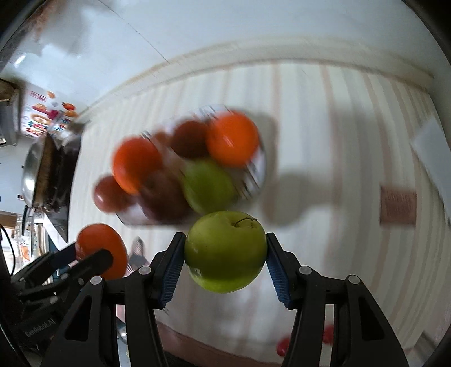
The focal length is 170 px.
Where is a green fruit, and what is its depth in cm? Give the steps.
Position in the image: (209, 189)
Opposite edges: (183, 191), (231, 180)
Size in pixels = √((231 - 183)² + (191 - 180)²) = 49 px
Physical size ≈ 5.3 cm
Depth = focal length × physical size / size in pixels = 170 × 5.3 / 49 = 18.4 cm
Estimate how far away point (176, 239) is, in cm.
10.7
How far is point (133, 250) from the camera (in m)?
0.275
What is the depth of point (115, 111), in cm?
38.4
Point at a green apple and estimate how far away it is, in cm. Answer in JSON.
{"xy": [226, 247], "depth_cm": 9.3}
